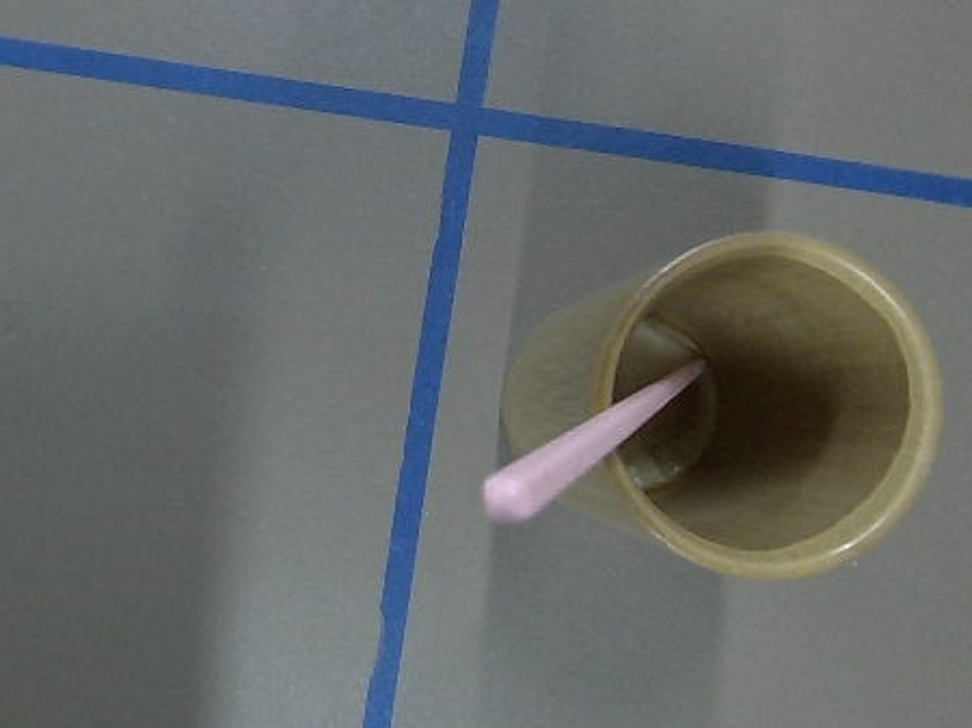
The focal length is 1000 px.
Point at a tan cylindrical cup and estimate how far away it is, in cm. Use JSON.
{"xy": [793, 454], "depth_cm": 28.7}
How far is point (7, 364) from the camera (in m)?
0.361
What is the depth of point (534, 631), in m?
0.361
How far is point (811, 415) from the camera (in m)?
0.285
